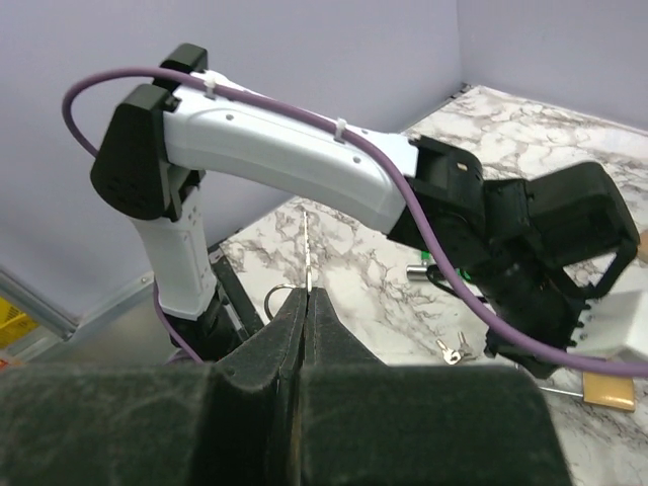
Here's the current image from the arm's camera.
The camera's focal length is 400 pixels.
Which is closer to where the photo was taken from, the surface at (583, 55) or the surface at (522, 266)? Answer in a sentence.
Out of the surface at (583, 55) and the surface at (522, 266), closest to the camera is the surface at (522, 266).
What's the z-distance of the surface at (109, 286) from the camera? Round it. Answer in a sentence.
From the viewpoint of this photo, the surface at (109, 286) is 79 cm away.
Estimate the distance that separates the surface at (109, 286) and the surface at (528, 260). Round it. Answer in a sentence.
Measured point to point, the surface at (109, 286) and the surface at (528, 260) are 77 cm apart.
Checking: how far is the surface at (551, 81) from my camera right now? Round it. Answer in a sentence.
From the viewpoint of this photo, the surface at (551, 81) is 78 cm away.
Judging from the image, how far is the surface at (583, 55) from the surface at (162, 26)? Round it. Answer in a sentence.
The distance separating the surface at (583, 55) and the surface at (162, 26) is roughly 72 cm.
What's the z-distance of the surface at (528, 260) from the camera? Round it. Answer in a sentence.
The surface at (528, 260) lies at roughly 31 cm from the camera.
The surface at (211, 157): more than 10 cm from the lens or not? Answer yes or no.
Yes.
